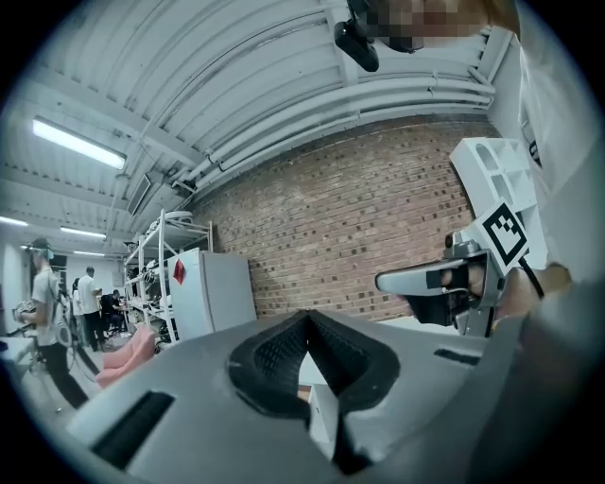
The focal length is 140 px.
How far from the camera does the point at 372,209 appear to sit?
3.566 feet

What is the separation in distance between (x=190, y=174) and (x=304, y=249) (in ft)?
5.229

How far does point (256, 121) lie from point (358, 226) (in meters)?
1.596

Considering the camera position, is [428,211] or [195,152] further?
[195,152]

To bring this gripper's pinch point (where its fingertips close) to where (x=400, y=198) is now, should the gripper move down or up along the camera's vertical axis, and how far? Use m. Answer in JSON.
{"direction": "up", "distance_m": 0.398}

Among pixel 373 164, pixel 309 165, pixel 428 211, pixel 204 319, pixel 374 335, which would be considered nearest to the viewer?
pixel 374 335

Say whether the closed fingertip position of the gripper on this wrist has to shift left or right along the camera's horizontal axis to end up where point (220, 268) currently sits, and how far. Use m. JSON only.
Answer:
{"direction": "left", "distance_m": 0.648}

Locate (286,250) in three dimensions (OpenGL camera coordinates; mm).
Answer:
(-153, -93, -1291)

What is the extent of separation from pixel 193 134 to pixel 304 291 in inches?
83.53

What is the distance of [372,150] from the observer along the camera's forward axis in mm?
1130

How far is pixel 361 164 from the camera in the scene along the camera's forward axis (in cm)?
115.3

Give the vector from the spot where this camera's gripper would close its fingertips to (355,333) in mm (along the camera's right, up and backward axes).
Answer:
(20, 3, 43)

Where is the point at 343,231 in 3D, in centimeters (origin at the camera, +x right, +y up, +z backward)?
(32.9, 8.0, -114.8)

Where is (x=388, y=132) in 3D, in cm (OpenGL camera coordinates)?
(85.0, 107.8, -109.2)

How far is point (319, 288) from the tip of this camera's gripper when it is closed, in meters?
1.111

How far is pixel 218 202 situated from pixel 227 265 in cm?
105.7

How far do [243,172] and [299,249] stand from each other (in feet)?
4.017

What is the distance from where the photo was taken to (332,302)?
111.1 centimetres

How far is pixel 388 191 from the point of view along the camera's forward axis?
1.058 meters

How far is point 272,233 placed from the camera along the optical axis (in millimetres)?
1361

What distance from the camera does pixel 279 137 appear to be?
1191 mm

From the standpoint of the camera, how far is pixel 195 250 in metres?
0.841

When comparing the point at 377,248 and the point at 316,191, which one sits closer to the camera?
the point at 377,248

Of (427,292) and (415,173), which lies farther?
(415,173)

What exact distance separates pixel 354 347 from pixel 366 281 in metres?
1.121

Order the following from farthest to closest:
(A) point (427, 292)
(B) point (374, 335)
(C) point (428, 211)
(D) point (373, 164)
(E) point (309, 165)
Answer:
1. (E) point (309, 165)
2. (D) point (373, 164)
3. (C) point (428, 211)
4. (A) point (427, 292)
5. (B) point (374, 335)

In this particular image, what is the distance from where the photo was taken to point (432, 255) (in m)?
0.892
